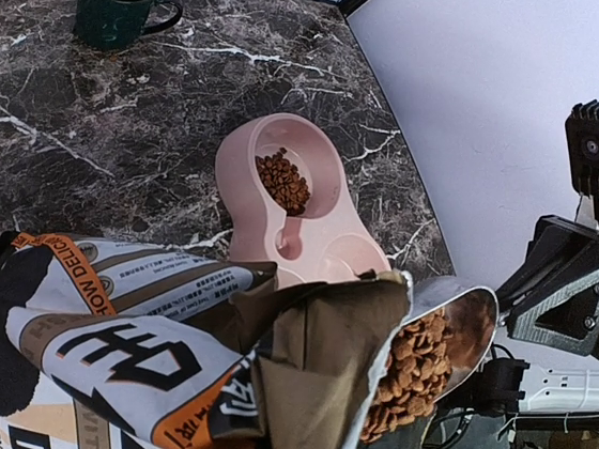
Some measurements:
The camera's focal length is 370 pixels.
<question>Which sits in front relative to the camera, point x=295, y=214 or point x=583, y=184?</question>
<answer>Point x=583, y=184 is closer.</answer>
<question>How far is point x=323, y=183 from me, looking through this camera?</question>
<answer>Close to 0.457 metres.</answer>
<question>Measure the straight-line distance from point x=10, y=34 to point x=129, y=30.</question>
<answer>It's about 0.143 metres.</answer>
